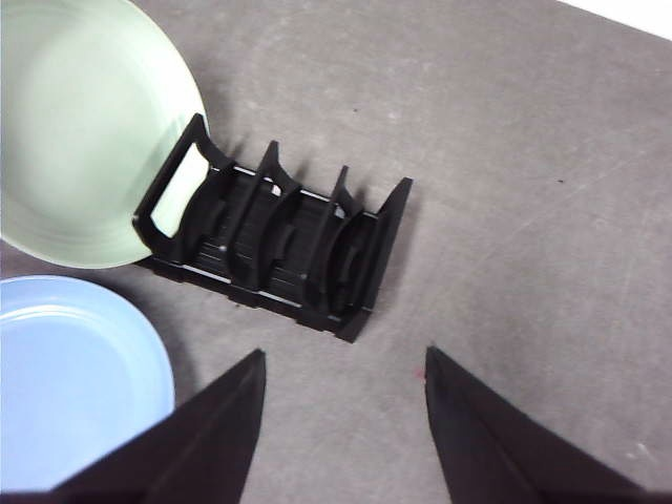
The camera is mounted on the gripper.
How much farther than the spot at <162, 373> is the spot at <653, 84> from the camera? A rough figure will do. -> 25 cm
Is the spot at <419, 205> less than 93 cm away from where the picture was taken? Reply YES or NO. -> YES
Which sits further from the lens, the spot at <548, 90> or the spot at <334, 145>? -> the spot at <548, 90>
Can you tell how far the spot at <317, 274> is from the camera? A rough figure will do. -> 38 cm
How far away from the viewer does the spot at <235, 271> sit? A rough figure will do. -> 36 cm
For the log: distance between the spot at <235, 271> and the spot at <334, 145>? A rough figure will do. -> 18 cm
